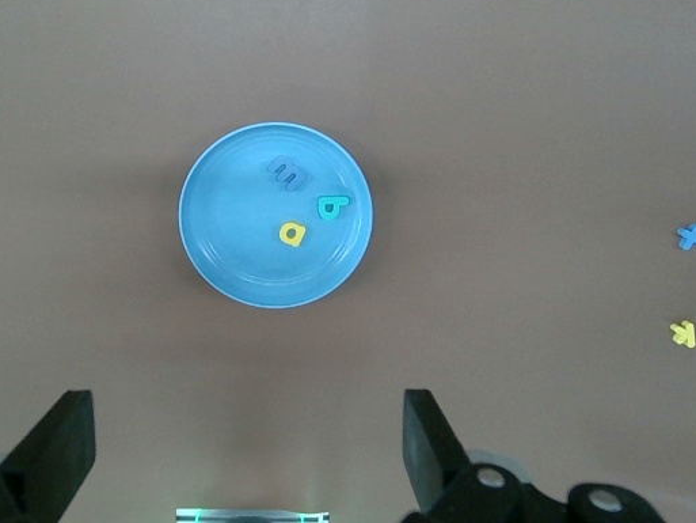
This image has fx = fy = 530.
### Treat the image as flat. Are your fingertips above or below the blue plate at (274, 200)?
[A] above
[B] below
[B]

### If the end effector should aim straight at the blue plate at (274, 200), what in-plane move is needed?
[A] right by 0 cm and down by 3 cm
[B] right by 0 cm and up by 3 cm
[B]

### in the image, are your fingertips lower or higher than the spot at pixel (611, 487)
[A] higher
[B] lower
[A]

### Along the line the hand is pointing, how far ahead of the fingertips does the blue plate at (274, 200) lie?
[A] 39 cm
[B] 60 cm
[A]

